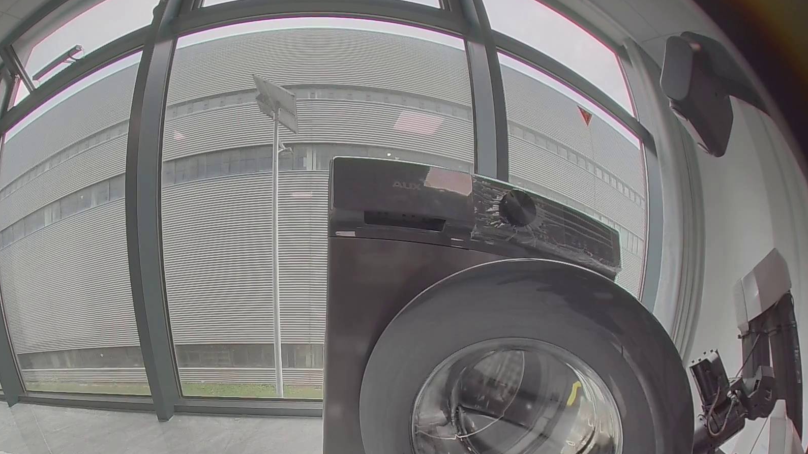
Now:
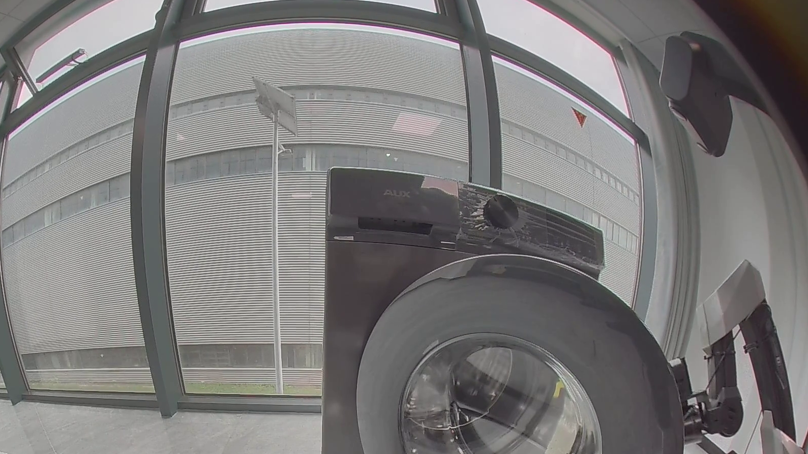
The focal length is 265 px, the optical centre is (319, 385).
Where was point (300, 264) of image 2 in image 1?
[301, 262]
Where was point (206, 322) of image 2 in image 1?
[204, 322]
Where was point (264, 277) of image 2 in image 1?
[265, 275]
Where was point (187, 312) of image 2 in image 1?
[185, 312]
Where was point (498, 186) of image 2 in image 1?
[510, 183]
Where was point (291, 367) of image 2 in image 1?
[291, 367]
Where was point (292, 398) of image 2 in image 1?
[291, 401]
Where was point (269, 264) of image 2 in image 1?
[269, 261]
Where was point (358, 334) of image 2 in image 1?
[363, 335]
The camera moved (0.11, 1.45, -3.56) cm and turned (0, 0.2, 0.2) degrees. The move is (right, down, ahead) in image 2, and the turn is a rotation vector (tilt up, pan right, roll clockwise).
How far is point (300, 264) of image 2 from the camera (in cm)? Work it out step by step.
Match in image 1: (301, 262)
Lens distortion: small
Corrected for the turn = (301, 262) rotated by (0, -0.2, -0.2) degrees = (300, 262)
Shift in y = 262 - 264 = -2 px, too small to triangulate
Estimated depth ~ 108.3 cm
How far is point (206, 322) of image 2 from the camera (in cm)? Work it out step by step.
Match in image 1: (204, 322)
Lens distortion: small
Corrected for the turn = (204, 322) rotated by (0, -0.2, -0.2) degrees = (203, 322)
Shift in x = 203 - 206 = -3 px, too small to triangulate
Estimated depth ~ 119.7 cm
